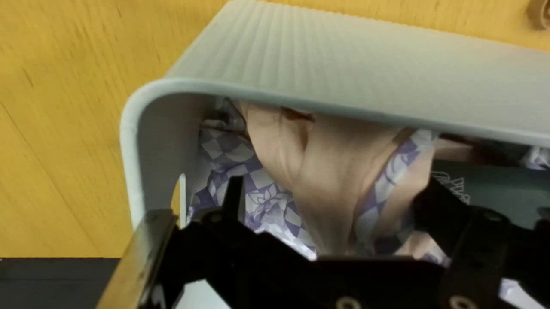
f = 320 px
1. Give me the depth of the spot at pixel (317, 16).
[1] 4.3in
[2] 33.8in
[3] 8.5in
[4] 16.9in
3
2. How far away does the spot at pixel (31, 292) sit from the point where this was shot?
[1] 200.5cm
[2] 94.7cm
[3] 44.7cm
3
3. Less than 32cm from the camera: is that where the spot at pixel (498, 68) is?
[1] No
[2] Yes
2
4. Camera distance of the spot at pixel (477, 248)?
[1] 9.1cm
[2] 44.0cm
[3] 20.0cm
1
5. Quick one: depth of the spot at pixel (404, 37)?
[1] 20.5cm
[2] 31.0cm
1
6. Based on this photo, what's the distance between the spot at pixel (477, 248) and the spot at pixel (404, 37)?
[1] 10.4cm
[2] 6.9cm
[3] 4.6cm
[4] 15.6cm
4
